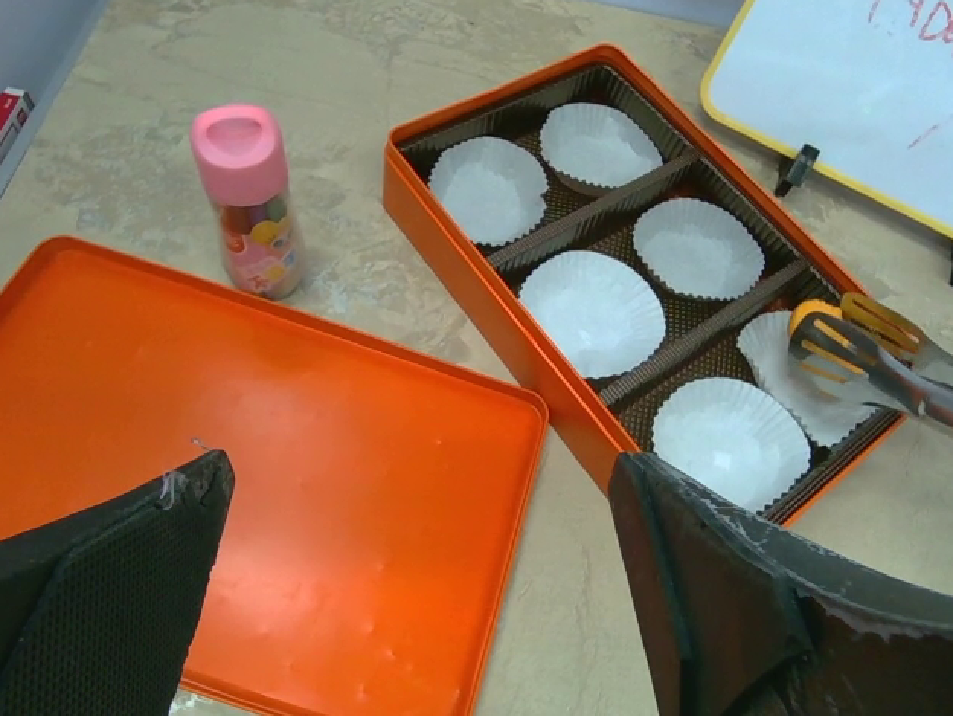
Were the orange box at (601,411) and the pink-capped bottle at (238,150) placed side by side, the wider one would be the orange box.
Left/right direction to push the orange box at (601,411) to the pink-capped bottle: left.
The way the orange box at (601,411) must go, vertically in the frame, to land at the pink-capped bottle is up.
